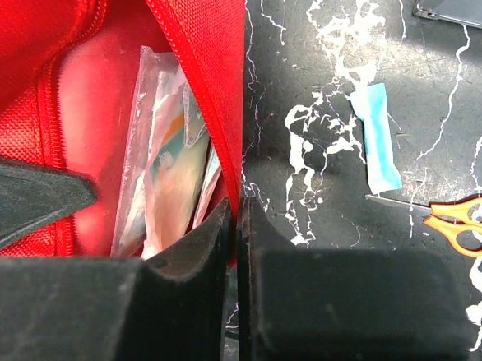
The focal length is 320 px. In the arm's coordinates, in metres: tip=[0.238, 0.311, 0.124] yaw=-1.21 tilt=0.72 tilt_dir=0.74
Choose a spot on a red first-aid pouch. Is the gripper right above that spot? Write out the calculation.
Red first-aid pouch: pixel (70, 27)
Where the gripper would land: (284, 159)
Error right in the picture: about -0.033 m
Error up in the picture: about 0.068 m
Picture right, in the arm's axes = (cos(yaw), sin(yaw)) = (cos(-1.21), sin(-1.21)) = (0.353, -0.936)
Picture up, in the arm's axes = (-sin(yaw), cos(yaw)) = (0.936, 0.353)
Move = error right * picture right + error up * picture up = -0.033 * (0.353, -0.936) + 0.068 * (0.936, 0.353) = (0.052, 0.055) m
Target = tip + move = (0.238, 0.311) + (0.052, 0.055) = (0.290, 0.366) m
Length of the move = sqrt(0.052^2 + 0.055^2) = 0.076 m
Lined up (within 0.02 m)? 0.076 >= 0.02, so no
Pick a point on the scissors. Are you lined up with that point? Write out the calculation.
Scissors: pixel (457, 210)
Where the gripper would land: (284, 159)
Error right in the picture: about 0.124 m
Error up in the picture: about -0.029 m
Picture right, in the arm's axes = (cos(yaw), sin(yaw)) = (cos(-1.21), sin(-1.21)) = (0.353, -0.936)
Picture up, in the arm's axes = (-sin(yaw), cos(yaw)) = (0.936, 0.353)
Move = error right * picture right + error up * picture up = 0.124 * (0.353, -0.936) + (-0.029) * (0.936, 0.353) = (0.017, -0.126) m
Target = tip + move = (0.238, 0.311) + (0.017, -0.126) = (0.255, 0.185) m
Length of the move = sqrt(0.017^2 + (-0.126)^2) = 0.127 m
Lined up (within 0.02 m)? 0.127 >= 0.02, so no
